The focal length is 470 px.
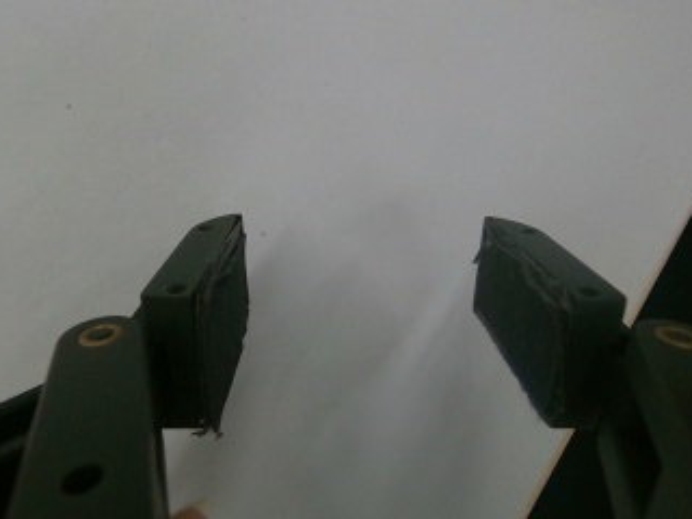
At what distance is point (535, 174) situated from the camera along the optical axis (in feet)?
0.473

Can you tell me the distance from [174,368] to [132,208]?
0.208 ft

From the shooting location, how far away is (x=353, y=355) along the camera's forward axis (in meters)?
0.126

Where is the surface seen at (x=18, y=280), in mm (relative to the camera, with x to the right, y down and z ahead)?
(-83, 5, 116)

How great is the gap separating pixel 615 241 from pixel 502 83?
6.0cm

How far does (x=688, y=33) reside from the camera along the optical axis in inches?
6.43

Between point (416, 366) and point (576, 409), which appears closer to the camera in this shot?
point (576, 409)

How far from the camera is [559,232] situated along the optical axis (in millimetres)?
142

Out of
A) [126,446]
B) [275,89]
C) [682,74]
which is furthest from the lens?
[682,74]

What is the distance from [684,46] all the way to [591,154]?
0.187 feet

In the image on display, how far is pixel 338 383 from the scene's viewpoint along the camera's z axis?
12.4 cm

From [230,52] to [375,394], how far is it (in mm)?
106

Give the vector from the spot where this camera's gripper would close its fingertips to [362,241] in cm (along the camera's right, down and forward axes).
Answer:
(0.3, -0.1, 2.4)

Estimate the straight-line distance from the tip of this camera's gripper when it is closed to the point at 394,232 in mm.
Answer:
29

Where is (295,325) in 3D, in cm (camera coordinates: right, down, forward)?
(-1.4, 1.8, 12.5)

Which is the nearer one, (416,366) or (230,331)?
(230,331)

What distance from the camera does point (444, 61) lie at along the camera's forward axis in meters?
0.147

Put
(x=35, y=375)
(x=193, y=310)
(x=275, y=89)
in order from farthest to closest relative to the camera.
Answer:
(x=275, y=89), (x=35, y=375), (x=193, y=310)

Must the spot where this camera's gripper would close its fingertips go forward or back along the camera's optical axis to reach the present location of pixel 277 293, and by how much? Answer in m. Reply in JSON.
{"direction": "forward", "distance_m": 0.018}

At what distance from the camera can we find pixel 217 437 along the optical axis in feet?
0.381

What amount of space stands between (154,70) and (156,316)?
0.290ft

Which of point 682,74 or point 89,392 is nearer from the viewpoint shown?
point 89,392

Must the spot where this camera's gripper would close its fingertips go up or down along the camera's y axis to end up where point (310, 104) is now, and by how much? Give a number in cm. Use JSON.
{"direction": "up", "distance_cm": 4.1}

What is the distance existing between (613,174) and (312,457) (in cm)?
12.4

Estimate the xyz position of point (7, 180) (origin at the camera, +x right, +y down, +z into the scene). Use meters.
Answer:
(-0.089, -0.021, 0.120)

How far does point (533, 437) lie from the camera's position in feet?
0.424

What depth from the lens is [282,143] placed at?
13.3 centimetres
